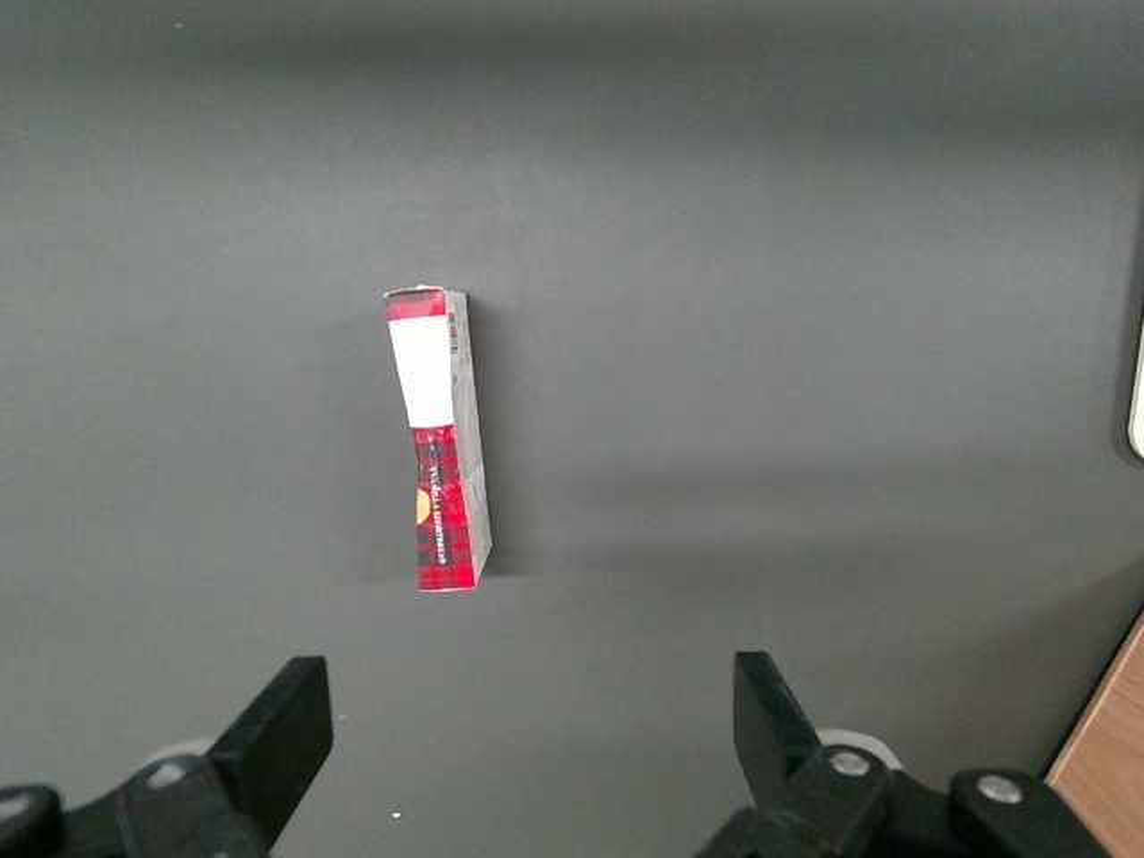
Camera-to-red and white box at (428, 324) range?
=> 17.1 inches from the camera.
